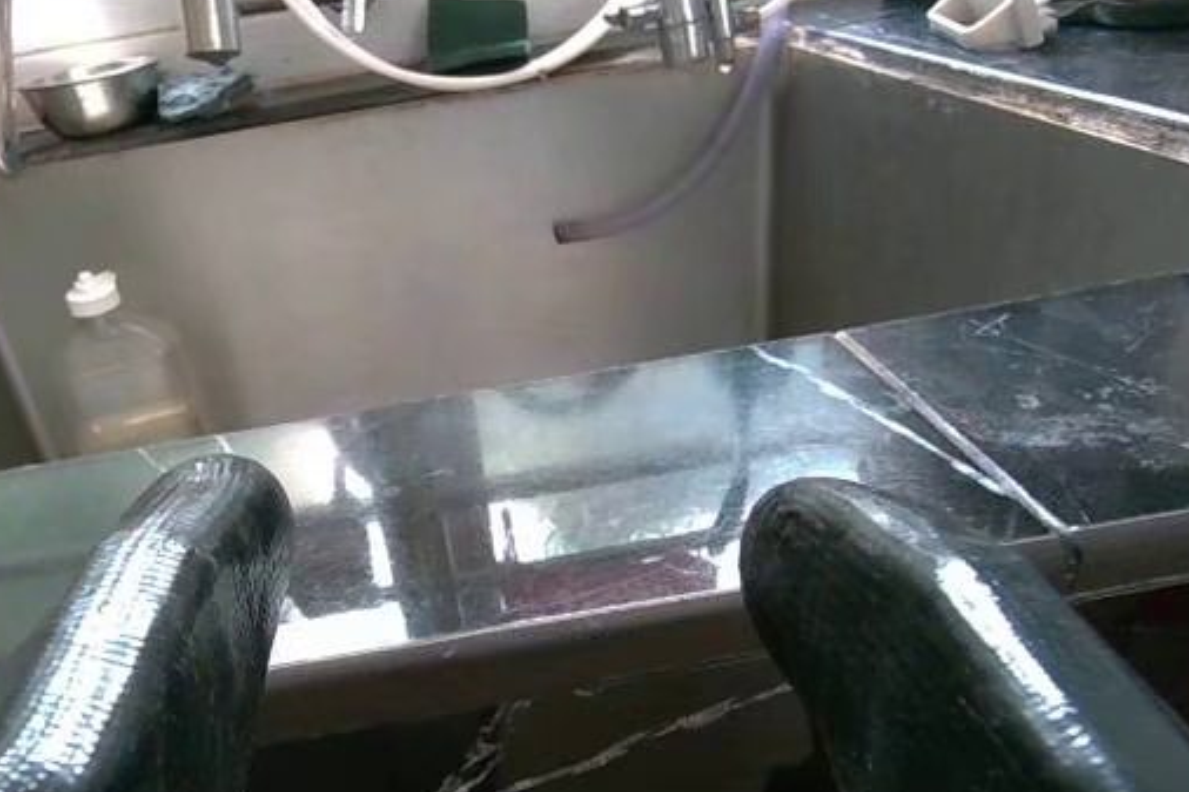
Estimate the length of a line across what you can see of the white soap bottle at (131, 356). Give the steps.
Real size ~ 6.7 cm
Endpoints: (64, 365), (181, 351)
Size in the image = sqrt((181 - 64)**2 + (365 - 351)**2) = 118 px
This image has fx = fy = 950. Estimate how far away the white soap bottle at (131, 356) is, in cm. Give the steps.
Depth = focal length * real size / size in the image = 950 * 6.7 / 118 = 53.9 cm
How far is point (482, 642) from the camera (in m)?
0.138
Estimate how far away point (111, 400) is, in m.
0.566
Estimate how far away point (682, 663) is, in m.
0.142
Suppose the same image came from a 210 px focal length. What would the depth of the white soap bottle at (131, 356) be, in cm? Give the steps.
Depth = focal length * real size / size in the image = 210 * 6.7 / 118 = 11.9 cm
